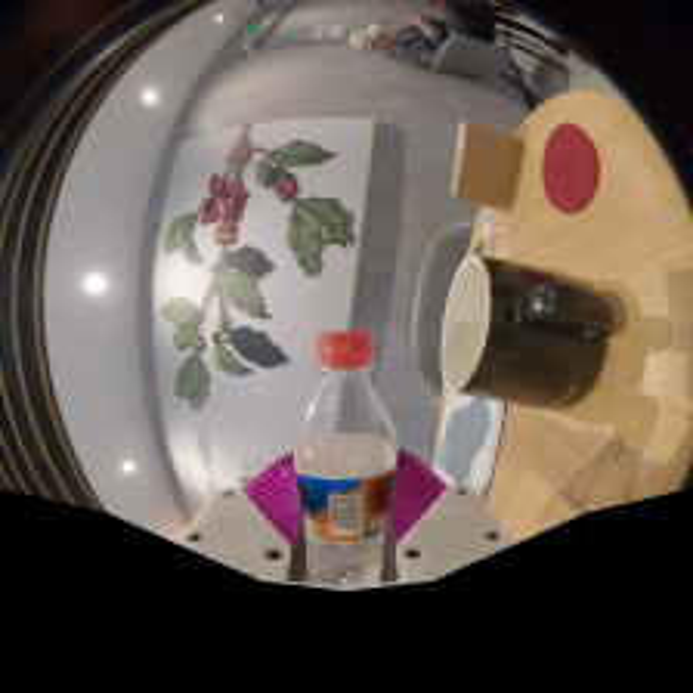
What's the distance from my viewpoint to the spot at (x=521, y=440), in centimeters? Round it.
Depth: 20 centimeters.
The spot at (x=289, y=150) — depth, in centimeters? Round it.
The depth is 107 centimeters.
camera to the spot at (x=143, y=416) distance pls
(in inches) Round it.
Maybe 61 inches.
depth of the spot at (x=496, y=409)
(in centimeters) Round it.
Close to 28 centimeters.
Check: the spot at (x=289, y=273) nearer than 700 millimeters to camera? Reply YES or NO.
NO
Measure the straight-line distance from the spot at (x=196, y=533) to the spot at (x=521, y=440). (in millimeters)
It comes to 260 millimeters.
